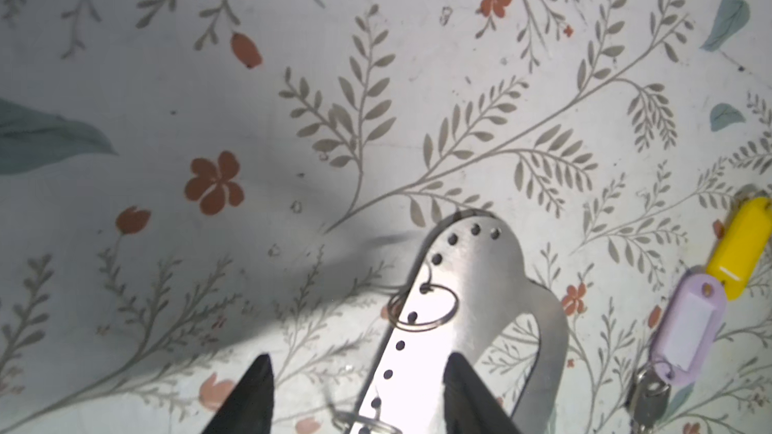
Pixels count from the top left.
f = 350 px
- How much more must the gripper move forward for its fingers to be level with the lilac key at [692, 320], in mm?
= 48
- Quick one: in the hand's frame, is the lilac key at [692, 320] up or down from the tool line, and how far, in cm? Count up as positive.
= -3.6
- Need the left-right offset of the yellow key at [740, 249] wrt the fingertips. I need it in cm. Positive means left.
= -17.5
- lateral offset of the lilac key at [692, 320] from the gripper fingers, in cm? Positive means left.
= -15.0
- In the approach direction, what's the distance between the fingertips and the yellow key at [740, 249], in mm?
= 64
